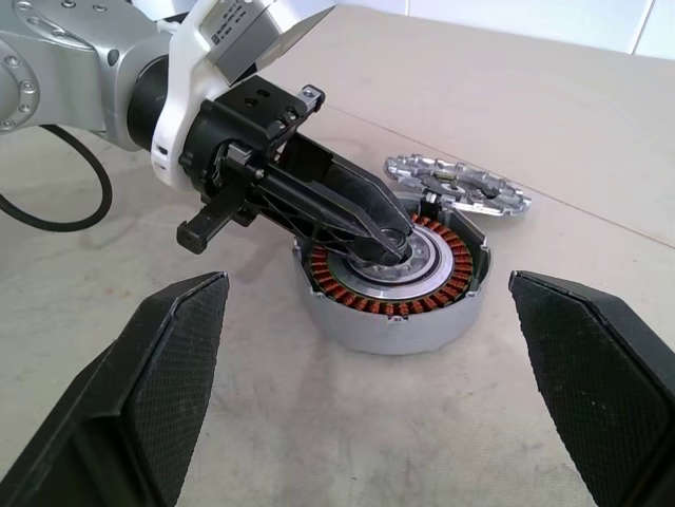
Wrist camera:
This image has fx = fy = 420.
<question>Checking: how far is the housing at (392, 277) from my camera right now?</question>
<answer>184 millimeters</answer>
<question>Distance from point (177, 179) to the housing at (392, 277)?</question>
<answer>104 millimeters</answer>
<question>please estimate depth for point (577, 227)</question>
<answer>239 millimeters</answer>
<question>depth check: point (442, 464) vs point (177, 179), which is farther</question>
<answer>point (177, 179)</answer>
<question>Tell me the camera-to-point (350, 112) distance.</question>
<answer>394 millimeters</answer>
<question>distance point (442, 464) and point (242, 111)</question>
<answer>151 millimeters</answer>
